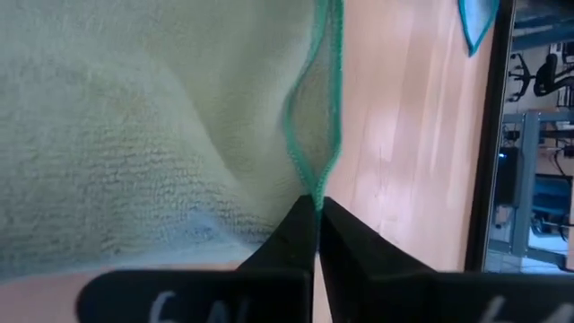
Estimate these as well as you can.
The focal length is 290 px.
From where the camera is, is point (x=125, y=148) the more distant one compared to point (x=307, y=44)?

nope

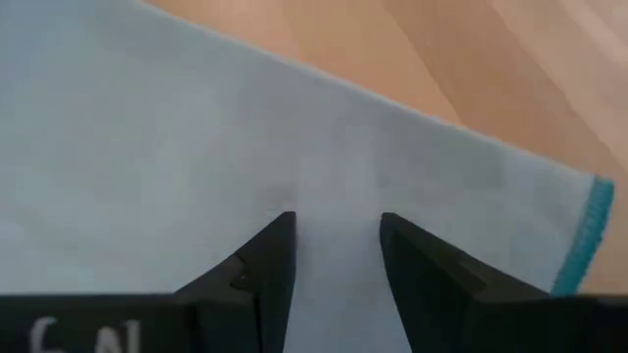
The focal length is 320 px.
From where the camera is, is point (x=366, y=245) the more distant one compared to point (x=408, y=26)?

nope

